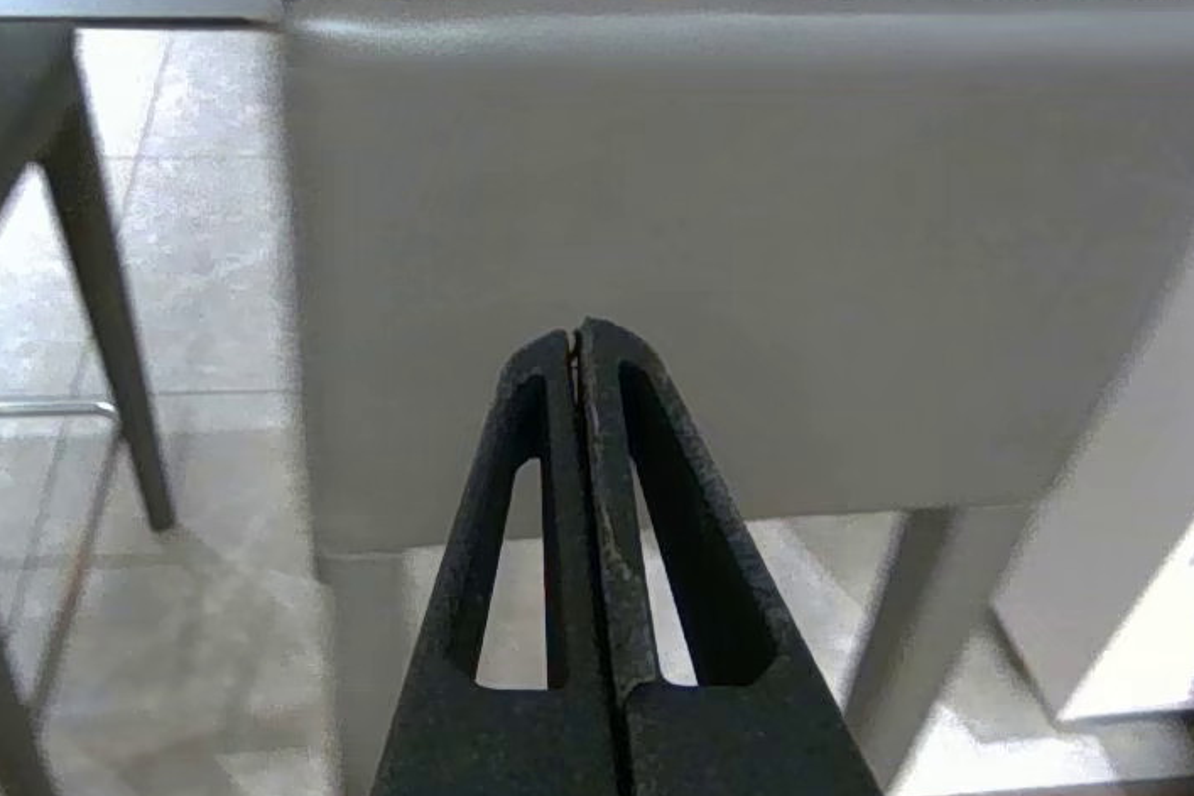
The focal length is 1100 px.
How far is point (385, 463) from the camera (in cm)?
47.1
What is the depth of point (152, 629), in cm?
111.4
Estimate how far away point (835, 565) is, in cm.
122.9
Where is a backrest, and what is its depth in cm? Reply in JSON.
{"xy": [868, 188], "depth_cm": 40.8}
